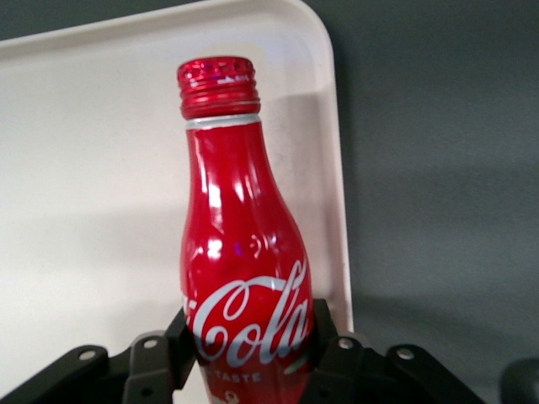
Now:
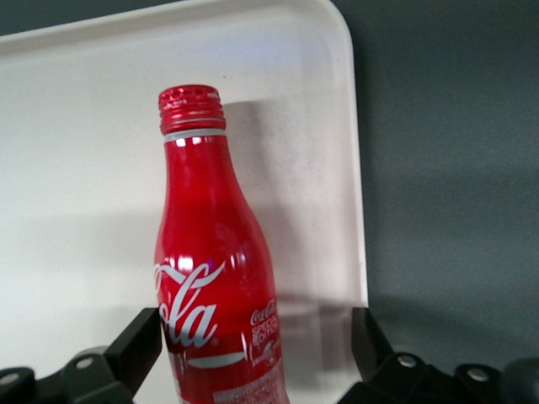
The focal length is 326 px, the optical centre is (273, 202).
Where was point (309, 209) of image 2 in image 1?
[294, 211]
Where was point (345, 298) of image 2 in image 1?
[329, 298]
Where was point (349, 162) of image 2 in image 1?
[331, 165]
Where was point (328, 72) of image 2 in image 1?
[311, 77]
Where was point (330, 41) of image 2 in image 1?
[312, 46]
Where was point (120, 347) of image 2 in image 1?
on the gripper
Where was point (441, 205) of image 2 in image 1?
[422, 206]
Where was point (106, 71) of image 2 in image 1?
[94, 78]
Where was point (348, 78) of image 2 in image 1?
[329, 82]
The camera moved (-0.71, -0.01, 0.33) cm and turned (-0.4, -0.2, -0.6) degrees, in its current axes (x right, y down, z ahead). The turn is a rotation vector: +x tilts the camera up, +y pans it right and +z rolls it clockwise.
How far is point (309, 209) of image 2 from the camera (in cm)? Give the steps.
Same point in image 1: (294, 211)
Lens distortion: small
Without the rotation = (294, 211) rotated by (0.4, 0.2, 0.6) degrees = (295, 209)
Parallax in x = 295 − 309 = -14 px
Pixels from centre = 295 − 273 = 22 px
Depth = (focal length × move right − pixels from centre × move ahead) ÷ parallax = (326 × (-0.71) − 22 × 0.33) ÷ (-14) = (-231.46 − 7.26) ÷ (-14) = -238.72 ÷ (-14) = 17.1 cm
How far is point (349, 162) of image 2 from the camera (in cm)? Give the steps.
Same point in image 1: (331, 165)
Lens distortion: small
Without the rotation = (331, 165) rotated by (0.4, 0.2, 0.6) degrees = (333, 163)
Parallax in x = 333 − 349 = -16 px
Pixels from centre = 333 − 273 = 60 px
Depth = (focal length × move right − pixels from centre × move ahead) ÷ parallax = (326 × (-0.71) − 60 × 0.33) ÷ (-16) = (-231.46 − 19.8) ÷ (-16) = -251.26 ÷ (-16) = 15.7 cm
